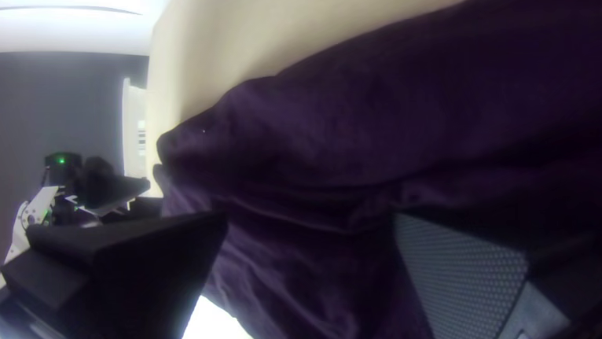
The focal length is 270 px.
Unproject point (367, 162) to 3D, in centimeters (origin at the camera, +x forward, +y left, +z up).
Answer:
(11.7, -2.9, 0.3)

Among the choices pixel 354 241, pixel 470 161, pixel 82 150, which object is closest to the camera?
pixel 470 161

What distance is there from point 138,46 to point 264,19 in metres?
1.320

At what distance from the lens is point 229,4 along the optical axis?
181mm

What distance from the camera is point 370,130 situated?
0.113 metres

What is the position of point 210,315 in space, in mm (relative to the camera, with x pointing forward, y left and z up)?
(287, 113, -181)

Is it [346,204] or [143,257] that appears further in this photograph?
[346,204]

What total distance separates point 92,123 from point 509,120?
1533mm

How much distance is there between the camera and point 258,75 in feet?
0.491

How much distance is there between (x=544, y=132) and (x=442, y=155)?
42 mm

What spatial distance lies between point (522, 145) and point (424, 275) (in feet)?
0.188

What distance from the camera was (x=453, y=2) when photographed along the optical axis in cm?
7.6

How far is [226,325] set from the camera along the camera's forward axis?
0.830ft

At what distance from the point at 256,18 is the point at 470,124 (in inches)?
5.68

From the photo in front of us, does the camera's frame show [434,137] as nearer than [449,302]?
No

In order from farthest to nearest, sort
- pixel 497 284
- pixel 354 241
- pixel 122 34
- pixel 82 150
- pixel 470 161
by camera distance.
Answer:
pixel 82 150 > pixel 122 34 > pixel 354 241 > pixel 470 161 > pixel 497 284

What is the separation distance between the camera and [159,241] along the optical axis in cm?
6.5

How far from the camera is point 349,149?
0.399ft

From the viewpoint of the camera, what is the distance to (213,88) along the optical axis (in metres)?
0.200

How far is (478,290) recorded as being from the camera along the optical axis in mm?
52

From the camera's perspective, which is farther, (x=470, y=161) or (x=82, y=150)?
(x=82, y=150)

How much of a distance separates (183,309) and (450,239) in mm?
87

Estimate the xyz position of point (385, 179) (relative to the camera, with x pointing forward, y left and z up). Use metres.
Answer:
(0.113, -0.036, -0.005)
